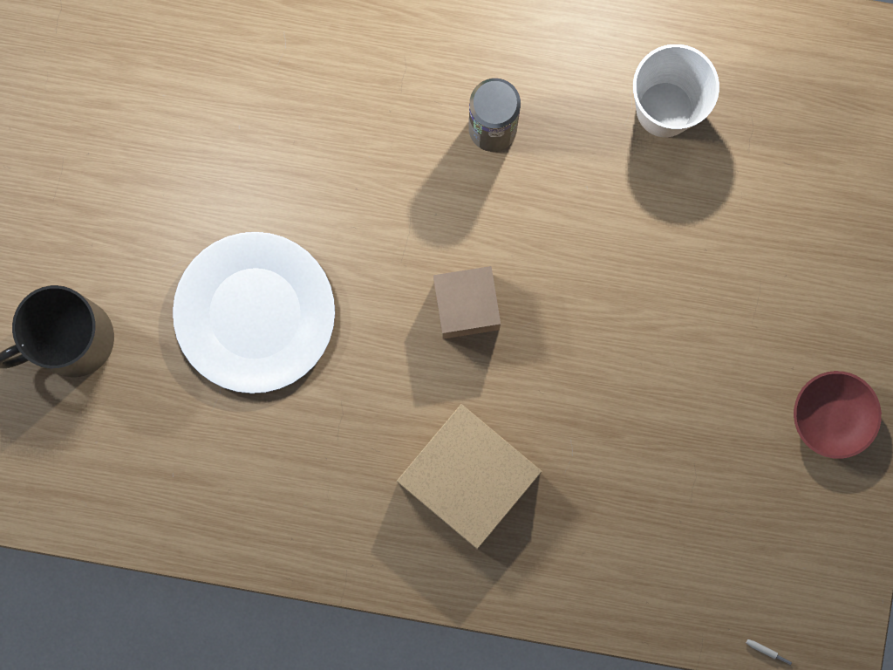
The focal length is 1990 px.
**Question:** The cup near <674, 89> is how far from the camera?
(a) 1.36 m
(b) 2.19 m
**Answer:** b

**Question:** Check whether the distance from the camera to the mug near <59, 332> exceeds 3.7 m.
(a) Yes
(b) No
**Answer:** b

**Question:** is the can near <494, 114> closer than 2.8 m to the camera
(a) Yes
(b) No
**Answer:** a

